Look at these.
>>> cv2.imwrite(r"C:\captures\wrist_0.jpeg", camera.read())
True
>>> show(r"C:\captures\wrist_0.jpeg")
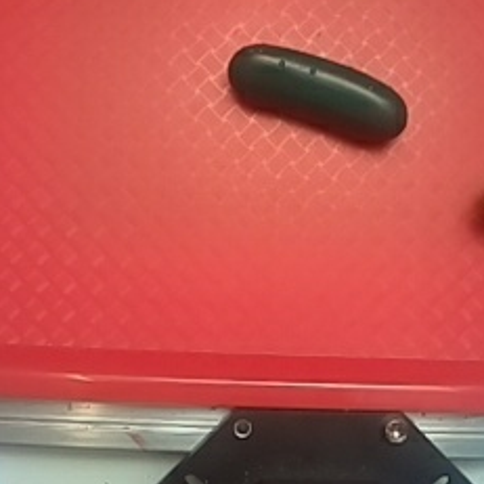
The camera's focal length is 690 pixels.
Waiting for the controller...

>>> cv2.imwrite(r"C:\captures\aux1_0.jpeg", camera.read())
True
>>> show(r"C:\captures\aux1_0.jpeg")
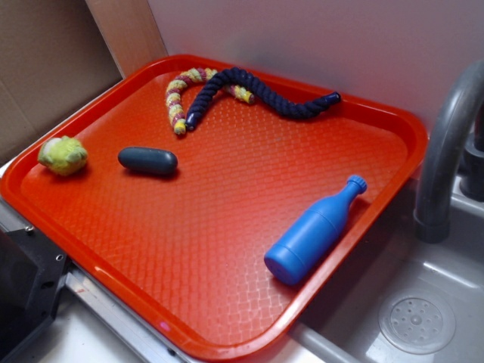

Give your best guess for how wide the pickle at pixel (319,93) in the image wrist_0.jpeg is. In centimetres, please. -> 2.9 cm
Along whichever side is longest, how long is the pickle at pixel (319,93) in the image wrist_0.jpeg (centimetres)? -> 7.6 cm
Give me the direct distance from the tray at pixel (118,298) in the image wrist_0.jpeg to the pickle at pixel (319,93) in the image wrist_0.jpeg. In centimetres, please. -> 12.1 cm
